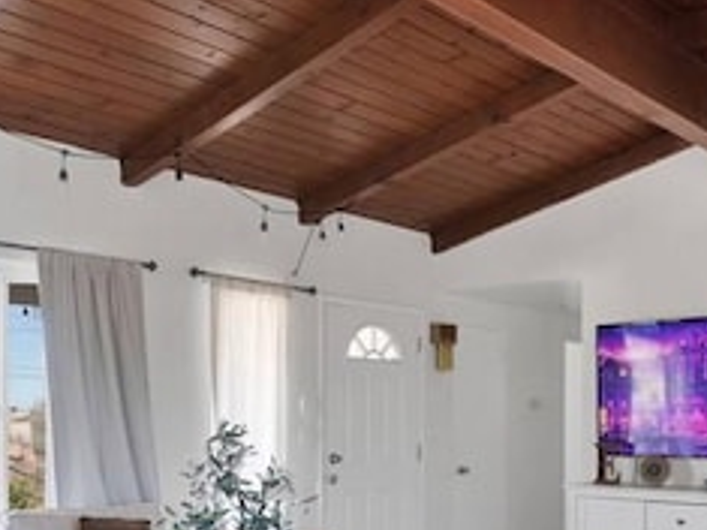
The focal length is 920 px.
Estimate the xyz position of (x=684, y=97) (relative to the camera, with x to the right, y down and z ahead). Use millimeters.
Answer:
(1499, -740, 4138)

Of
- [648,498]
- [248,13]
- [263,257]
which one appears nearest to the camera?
[248,13]

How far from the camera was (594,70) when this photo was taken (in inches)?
141

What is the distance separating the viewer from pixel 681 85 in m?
4.13

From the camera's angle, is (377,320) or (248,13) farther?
(377,320)

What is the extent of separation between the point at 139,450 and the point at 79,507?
42 cm

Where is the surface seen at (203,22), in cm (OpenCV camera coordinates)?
(-59, -96, 406)

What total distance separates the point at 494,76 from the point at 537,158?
1.15 meters

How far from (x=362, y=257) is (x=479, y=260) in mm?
866

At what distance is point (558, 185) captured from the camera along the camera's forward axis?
239 inches

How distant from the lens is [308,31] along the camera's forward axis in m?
4.13

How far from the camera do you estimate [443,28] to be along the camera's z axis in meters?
4.27

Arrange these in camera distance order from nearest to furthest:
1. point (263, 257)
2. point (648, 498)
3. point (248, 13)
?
point (248, 13) → point (648, 498) → point (263, 257)

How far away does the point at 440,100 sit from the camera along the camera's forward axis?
495 centimetres

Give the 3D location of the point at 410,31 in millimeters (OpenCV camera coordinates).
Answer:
(278, -1015, 4288)

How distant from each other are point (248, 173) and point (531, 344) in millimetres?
2994

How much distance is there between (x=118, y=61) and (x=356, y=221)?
2.35 metres

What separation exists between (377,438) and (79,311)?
2312mm

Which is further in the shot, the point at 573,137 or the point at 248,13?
the point at 573,137

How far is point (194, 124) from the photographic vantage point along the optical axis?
15.7 ft

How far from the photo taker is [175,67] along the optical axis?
444 centimetres

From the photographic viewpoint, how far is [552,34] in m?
3.34

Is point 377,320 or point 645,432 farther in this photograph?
point 377,320
